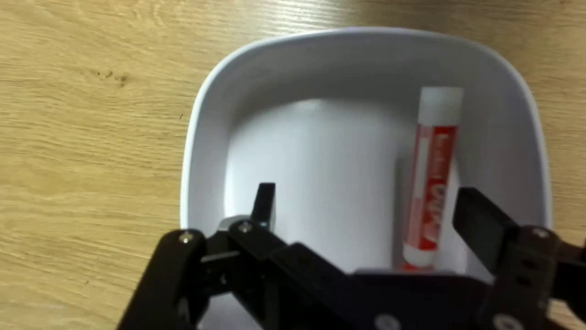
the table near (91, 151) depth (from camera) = 23.2 centimetres
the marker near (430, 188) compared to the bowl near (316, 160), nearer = the marker
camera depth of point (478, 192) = 14.8 centimetres
